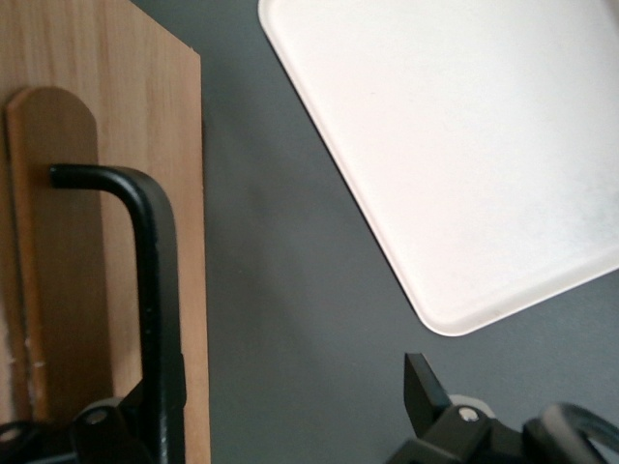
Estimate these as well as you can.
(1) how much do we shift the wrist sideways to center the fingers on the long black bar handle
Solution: Roughly 36 mm to the left.
